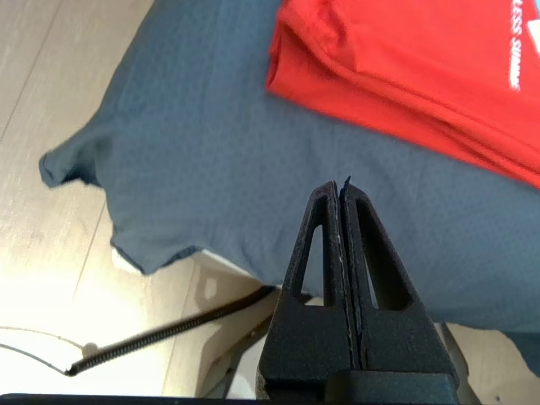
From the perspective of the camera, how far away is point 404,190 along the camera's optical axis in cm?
27.9

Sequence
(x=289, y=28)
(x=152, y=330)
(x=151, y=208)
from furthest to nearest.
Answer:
(x=152, y=330), (x=151, y=208), (x=289, y=28)

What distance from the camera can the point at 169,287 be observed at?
0.776 metres

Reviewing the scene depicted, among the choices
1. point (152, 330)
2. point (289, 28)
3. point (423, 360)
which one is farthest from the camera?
point (152, 330)

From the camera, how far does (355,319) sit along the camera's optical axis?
3.07 inches

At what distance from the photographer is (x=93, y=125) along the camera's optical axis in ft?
0.865

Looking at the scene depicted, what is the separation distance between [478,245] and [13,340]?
78.7 cm

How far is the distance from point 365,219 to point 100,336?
76.5 centimetres

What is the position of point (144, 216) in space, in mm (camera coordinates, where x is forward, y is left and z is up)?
(300, 99, -11)

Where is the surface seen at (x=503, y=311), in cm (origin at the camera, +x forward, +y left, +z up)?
(36.2, -24.8, -11.6)

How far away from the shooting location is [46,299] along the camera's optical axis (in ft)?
2.367

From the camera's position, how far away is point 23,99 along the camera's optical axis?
770 mm

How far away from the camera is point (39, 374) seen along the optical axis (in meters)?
0.700

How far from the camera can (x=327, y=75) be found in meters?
0.240

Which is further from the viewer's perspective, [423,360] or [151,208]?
[151,208]

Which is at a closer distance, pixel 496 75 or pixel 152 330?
pixel 496 75

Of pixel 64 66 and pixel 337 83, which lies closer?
pixel 337 83

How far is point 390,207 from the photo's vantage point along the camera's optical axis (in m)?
0.282

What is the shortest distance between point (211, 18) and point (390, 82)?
0.131m

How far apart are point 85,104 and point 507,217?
2.620 feet

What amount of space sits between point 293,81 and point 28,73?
0.758m

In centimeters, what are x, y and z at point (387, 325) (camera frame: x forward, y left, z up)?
(7.6, -2.5, -2.6)
